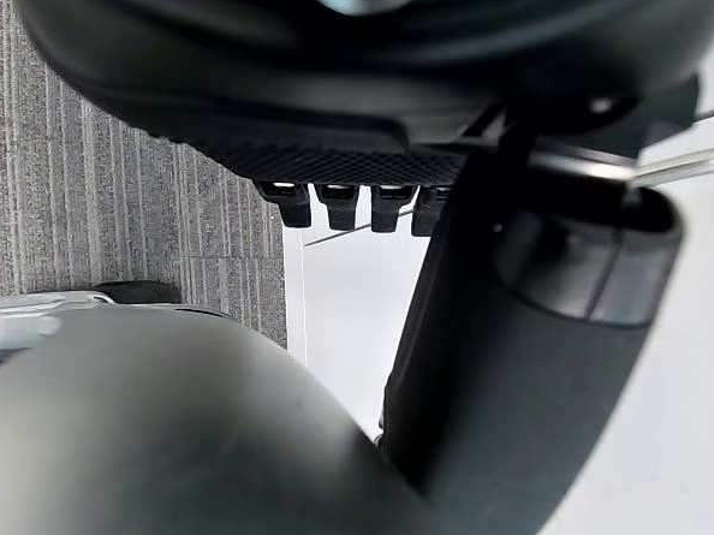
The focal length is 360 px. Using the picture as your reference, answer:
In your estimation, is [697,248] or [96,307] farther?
[697,248]

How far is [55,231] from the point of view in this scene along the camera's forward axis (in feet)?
1.621

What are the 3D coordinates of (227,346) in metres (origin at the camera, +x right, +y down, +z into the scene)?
(-0.023, 0.014, 0.065)

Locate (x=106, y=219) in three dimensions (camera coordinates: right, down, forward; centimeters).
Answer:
(-35.1, -6.7, 52.1)

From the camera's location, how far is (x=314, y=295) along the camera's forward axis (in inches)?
20.94

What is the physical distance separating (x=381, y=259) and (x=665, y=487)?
0.899ft

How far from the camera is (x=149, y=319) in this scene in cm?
12.8

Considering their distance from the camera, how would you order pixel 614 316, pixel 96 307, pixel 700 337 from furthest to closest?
pixel 700 337, pixel 96 307, pixel 614 316

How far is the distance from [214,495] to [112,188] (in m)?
0.597

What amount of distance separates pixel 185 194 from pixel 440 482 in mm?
602

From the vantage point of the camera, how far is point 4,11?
0.479 metres

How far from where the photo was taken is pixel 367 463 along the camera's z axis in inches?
2.46

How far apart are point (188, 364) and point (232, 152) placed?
4.4 cm

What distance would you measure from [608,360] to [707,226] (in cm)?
16.6

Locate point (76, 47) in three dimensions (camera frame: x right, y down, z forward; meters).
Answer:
(-0.033, -0.026, 0.044)

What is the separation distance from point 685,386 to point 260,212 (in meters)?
0.584

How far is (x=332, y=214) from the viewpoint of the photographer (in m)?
0.169

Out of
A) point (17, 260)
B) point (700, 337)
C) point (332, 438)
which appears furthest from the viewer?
point (17, 260)

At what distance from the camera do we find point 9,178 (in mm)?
475

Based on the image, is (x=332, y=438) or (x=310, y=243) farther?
(x=310, y=243)

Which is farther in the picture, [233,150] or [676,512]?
[676,512]

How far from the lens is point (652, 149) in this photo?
0.562 feet

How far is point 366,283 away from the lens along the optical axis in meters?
0.404
